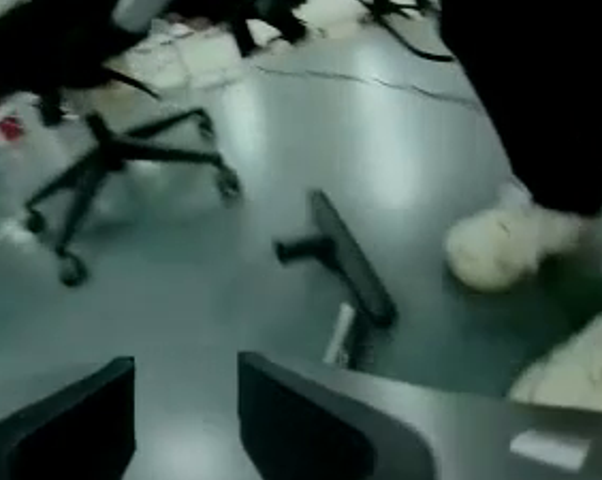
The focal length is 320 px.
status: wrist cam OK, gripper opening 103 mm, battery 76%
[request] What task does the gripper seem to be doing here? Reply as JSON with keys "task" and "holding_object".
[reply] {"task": "unclear", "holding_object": false}
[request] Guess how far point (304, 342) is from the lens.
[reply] 41.0cm
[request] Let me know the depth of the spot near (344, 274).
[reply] 46.0cm
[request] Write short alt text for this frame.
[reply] Blurry view past two open gripper fingers toward a shiny grey floor with a wheeled chair base and a dark T-shaped object.
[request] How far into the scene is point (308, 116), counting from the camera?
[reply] 84.8cm
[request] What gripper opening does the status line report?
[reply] The status line reports a gripper opening of 103 mm.
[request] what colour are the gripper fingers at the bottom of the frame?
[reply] Black
